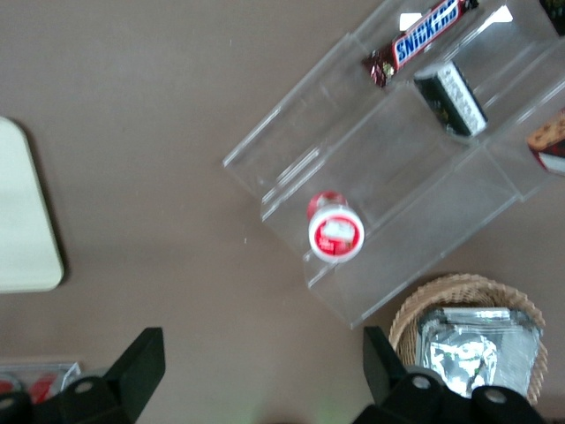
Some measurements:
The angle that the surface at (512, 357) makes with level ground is 18 deg.
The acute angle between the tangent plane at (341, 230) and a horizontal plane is 2 deg.
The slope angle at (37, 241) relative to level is 1 deg.
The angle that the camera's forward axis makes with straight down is 17 deg.
